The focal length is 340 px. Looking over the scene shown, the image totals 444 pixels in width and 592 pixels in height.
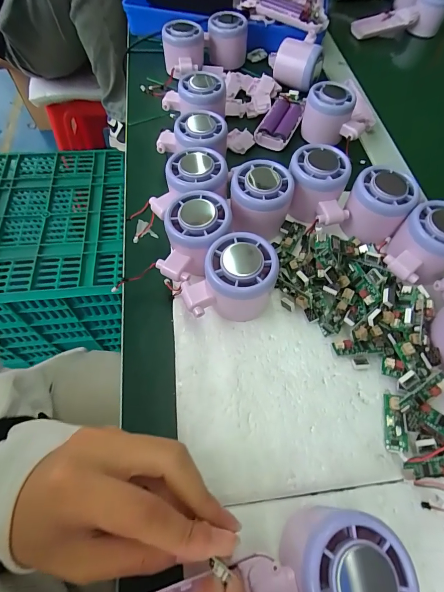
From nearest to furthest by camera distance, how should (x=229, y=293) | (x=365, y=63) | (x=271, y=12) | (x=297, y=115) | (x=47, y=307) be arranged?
(x=229, y=293)
(x=297, y=115)
(x=271, y=12)
(x=365, y=63)
(x=47, y=307)

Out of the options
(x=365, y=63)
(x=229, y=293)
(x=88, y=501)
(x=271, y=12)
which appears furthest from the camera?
(x=365, y=63)

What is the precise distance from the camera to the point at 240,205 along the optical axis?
11.35 inches

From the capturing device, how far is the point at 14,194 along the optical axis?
0.811 m

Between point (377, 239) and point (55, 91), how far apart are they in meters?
0.947

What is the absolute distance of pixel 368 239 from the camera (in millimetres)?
321

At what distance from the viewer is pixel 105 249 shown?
29.35 inches

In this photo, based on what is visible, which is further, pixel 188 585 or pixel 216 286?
pixel 216 286

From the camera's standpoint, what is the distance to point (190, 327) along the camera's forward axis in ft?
0.934

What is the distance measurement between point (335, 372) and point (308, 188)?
16.3 centimetres

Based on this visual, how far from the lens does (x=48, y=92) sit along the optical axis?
87.7cm

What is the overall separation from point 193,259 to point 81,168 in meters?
0.733

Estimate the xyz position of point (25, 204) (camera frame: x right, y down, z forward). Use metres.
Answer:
(-0.464, -0.218, 0.801)

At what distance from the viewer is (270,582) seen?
0.177 meters

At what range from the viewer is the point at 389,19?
21.75 inches

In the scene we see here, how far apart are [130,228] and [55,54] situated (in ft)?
2.243

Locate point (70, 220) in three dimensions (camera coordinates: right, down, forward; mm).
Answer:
(-347, -175, 778)

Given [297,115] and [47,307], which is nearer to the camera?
[297,115]

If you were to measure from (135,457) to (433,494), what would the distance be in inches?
8.02

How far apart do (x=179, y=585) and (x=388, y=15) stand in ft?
2.616

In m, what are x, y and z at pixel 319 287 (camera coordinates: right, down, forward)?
(0.087, -0.008, 0.296)

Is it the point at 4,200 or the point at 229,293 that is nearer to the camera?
the point at 229,293

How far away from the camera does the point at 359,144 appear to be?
39.7 cm
